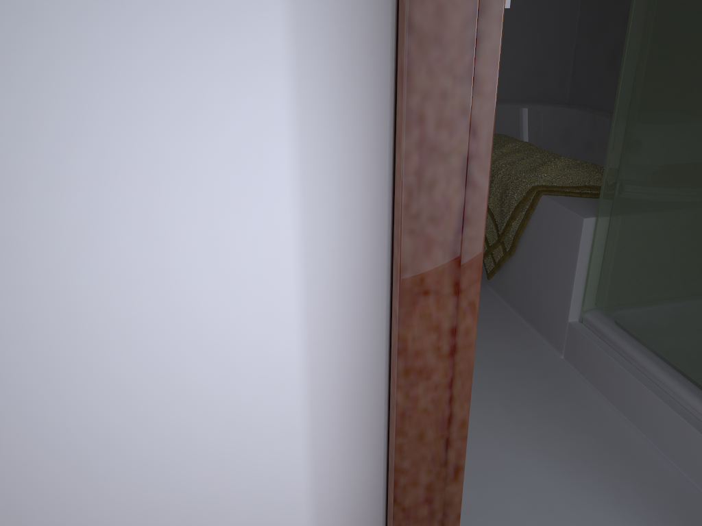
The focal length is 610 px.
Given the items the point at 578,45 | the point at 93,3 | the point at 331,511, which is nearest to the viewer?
the point at 93,3

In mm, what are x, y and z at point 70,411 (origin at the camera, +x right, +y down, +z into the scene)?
(-259, 138, 561)

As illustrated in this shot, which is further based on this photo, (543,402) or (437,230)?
(543,402)

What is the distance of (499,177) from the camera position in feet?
6.81

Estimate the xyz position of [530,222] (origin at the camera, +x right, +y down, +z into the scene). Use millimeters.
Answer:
(580, -131, 1959)

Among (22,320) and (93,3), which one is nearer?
(93,3)

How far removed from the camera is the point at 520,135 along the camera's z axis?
3.25 m

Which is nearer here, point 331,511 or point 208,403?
point 208,403

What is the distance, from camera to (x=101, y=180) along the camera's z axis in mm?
487

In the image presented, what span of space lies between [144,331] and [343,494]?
0.30 meters

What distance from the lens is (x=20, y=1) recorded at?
1.40ft

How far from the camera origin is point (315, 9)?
0.48m

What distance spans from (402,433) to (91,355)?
11.8 inches

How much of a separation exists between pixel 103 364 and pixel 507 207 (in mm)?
1676

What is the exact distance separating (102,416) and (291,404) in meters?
0.18

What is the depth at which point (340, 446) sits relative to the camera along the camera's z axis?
654 mm

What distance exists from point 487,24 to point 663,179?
46.4 inches

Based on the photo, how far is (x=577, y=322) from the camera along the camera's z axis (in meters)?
1.80

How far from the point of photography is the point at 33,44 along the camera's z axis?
44cm

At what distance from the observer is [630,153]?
1.56 metres

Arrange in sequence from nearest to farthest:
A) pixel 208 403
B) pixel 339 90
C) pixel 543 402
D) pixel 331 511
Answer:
pixel 339 90 → pixel 208 403 → pixel 331 511 → pixel 543 402

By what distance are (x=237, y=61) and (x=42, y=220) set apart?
202 millimetres

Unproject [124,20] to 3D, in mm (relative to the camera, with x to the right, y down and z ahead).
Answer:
(-167, -179, 448)
